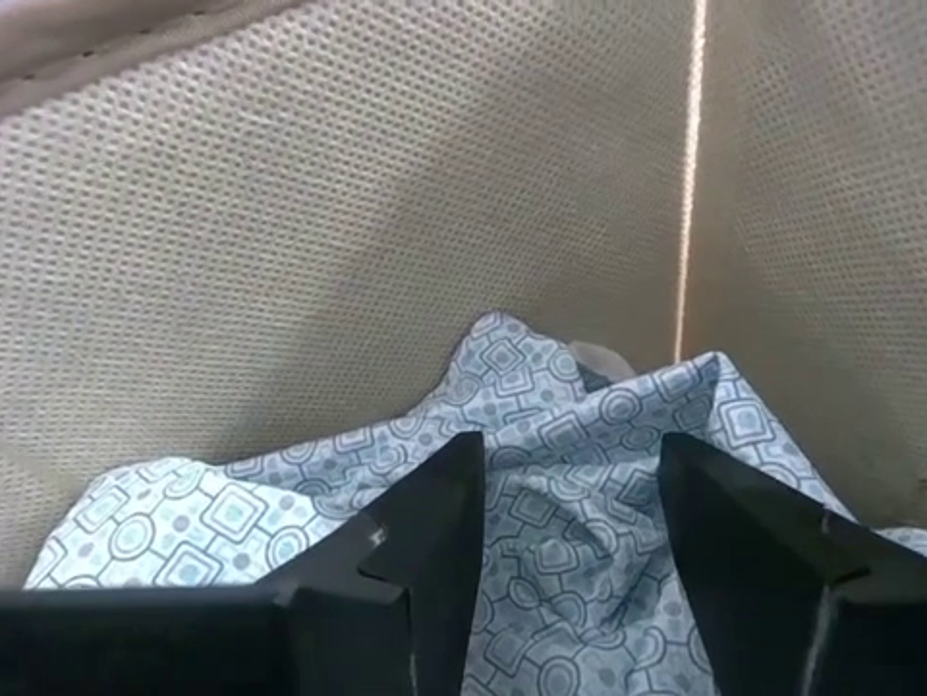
Measured at the fingertips, my distance to the pale blue geometric-print fabric located at (180, 521) is 8.6 centimeters.
